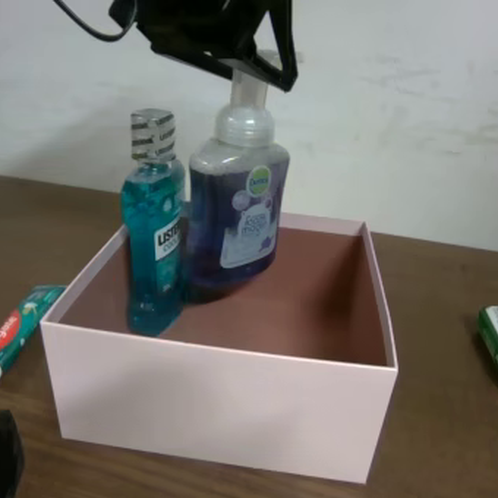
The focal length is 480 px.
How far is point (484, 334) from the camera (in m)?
0.412
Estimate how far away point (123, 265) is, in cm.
35.7
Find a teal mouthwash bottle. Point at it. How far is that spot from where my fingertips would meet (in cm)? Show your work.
Where the fingertips would meet: pixel (248, 436), depth ~ 9.5 cm
Teal mouthwash bottle: pixel (154, 183), depth ~ 33.4 cm
Ahead = object depth - fingertip depth = 33.4 - 9.5 = 23.9 cm
Right of the fingertips ~ -6.6 cm
Down from the fingertips ~ -9.0 cm
Straight-line distance = sqrt(ahead**2 + right**2 + down**2) = sqrt(23.9**2 + (-6.6)**2 + (-9.0)**2) = 26.4 cm
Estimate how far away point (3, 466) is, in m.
0.089
